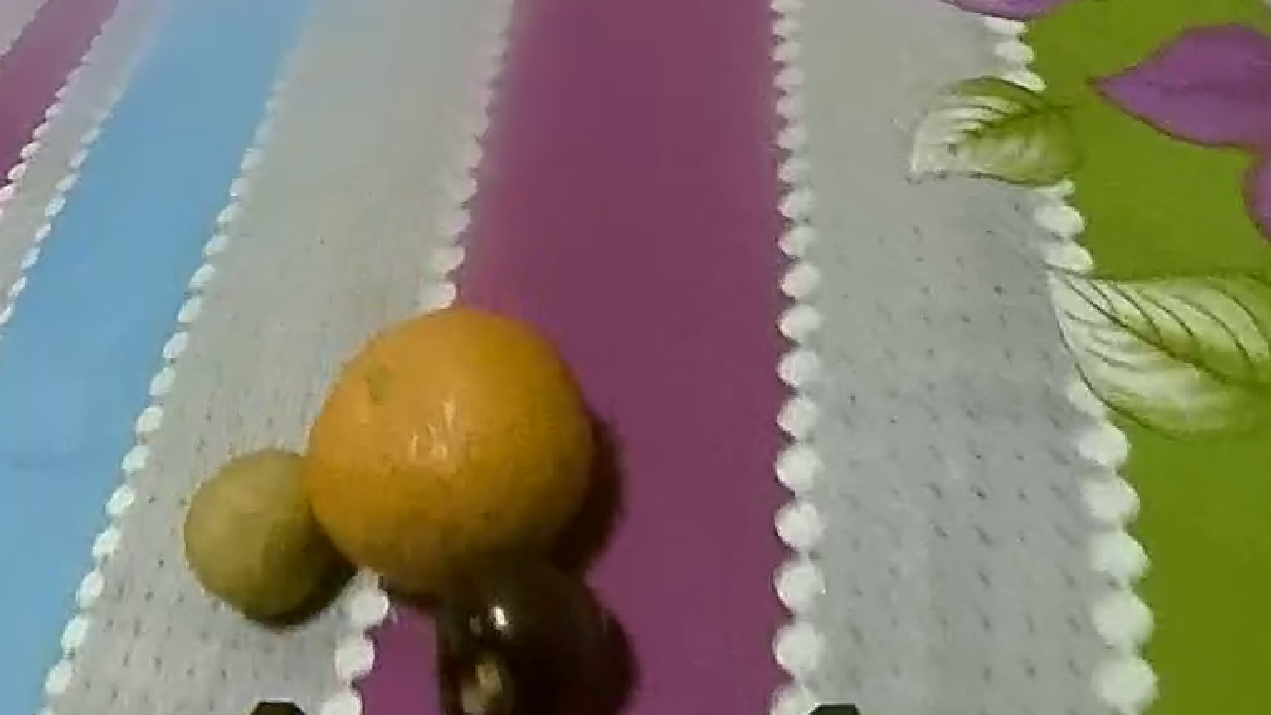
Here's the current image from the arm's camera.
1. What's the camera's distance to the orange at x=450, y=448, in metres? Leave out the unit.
0.135
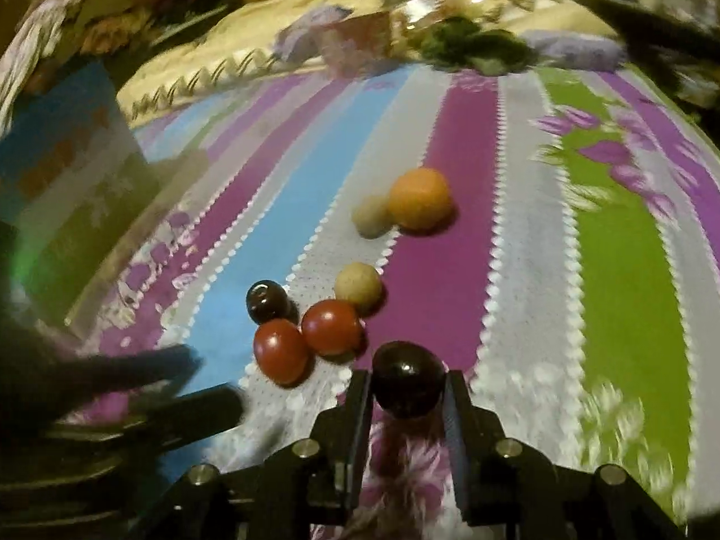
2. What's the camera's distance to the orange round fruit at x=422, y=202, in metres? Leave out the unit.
0.201
